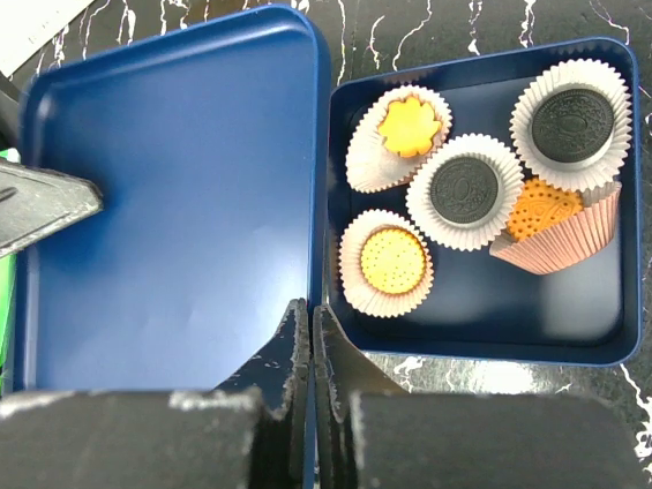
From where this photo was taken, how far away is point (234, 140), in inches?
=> About 7.0 inches
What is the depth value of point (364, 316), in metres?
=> About 0.350 metres
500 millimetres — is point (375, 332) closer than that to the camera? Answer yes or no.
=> Yes
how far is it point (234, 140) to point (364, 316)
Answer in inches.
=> About 8.2 inches
